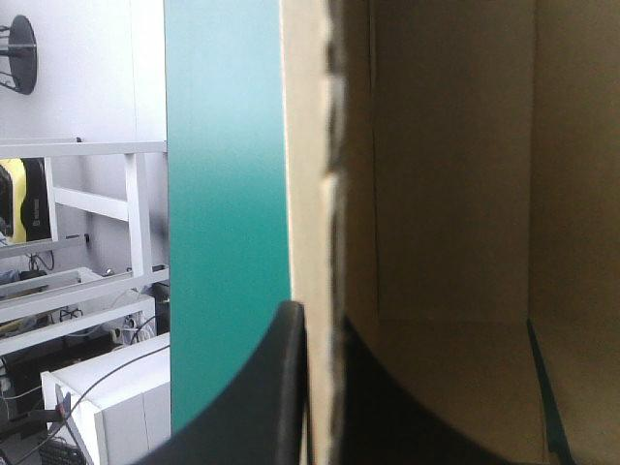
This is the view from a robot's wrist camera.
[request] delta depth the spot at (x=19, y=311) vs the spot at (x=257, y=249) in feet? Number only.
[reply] 4.2
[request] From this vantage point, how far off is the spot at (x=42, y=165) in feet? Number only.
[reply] 9.8
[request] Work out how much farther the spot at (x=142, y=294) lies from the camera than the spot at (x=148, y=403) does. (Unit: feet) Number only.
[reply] 2.0
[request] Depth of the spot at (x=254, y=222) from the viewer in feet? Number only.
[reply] 1.6
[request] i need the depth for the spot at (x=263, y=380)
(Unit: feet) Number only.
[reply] 0.3
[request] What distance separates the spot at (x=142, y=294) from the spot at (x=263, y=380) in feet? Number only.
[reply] 7.4
